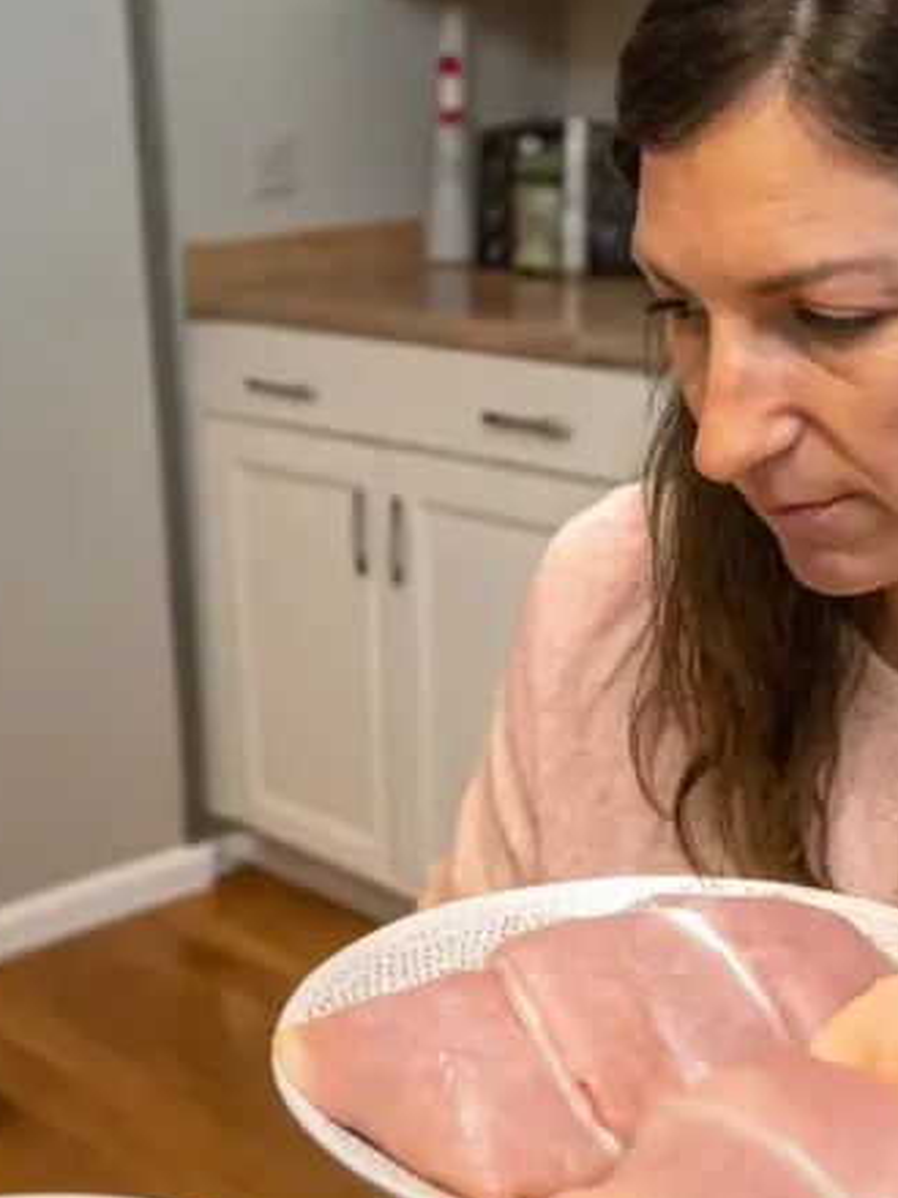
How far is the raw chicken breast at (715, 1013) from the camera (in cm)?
72.8
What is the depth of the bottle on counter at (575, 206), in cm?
309.4
